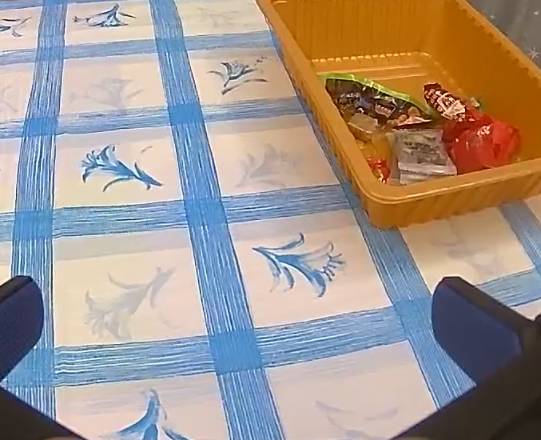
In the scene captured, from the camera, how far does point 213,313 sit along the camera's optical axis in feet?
1.19

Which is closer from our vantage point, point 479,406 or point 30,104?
point 479,406

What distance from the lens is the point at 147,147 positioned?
460mm

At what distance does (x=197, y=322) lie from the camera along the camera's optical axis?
1.174ft

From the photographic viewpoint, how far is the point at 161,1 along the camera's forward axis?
61.8 centimetres

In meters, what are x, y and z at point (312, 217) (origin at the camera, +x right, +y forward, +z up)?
(0.030, 0.425, 0.002)

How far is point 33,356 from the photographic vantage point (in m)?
0.33

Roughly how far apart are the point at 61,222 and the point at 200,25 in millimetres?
289

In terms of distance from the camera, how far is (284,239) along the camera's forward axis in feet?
1.34

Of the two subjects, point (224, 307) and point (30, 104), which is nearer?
point (224, 307)

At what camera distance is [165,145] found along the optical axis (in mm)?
464

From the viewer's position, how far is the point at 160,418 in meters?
0.31

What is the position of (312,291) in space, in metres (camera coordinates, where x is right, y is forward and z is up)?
(0.027, 0.382, -0.046)

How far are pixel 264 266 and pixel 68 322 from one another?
13.0 cm

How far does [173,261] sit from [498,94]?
0.33 metres

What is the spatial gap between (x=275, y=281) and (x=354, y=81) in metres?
0.19

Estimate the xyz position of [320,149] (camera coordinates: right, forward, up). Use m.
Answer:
(0.040, 0.477, 0.056)

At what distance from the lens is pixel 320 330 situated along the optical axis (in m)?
0.36

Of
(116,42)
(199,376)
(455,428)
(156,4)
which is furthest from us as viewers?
(156,4)

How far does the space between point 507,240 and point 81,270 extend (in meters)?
0.30

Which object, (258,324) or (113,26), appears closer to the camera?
(258,324)

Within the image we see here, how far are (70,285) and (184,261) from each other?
7.6 cm

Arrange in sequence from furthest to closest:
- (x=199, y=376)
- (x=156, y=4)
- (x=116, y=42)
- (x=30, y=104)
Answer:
(x=156, y=4)
(x=116, y=42)
(x=30, y=104)
(x=199, y=376)
